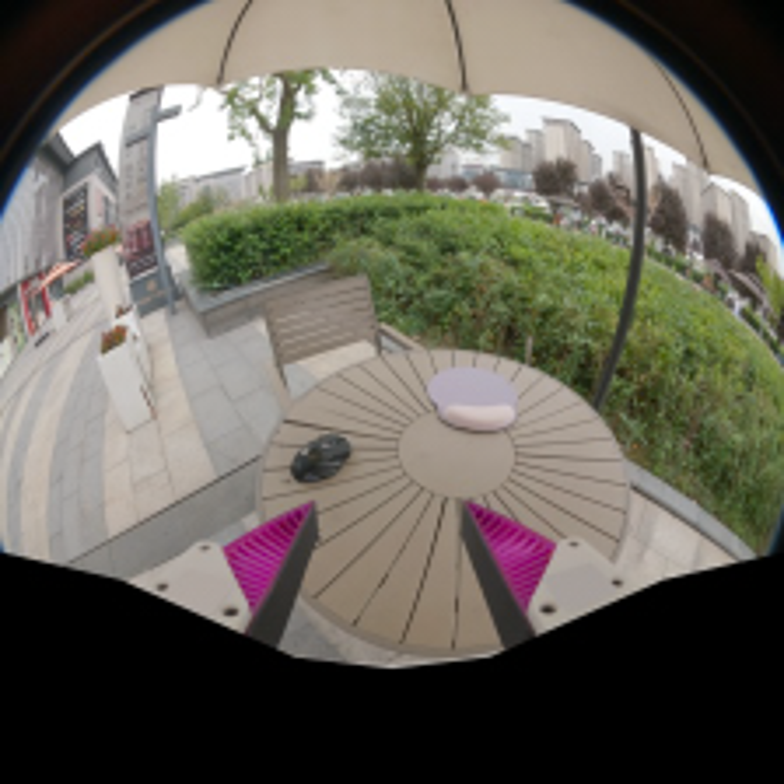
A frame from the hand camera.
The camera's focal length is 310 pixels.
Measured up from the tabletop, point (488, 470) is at 0.0 centimetres.
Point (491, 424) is 1.6 centimetres above the tabletop.
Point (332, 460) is 2.3 centimetres above the tabletop.
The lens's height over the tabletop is 46.9 centimetres.
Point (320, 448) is 3.9 centimetres above the tabletop.
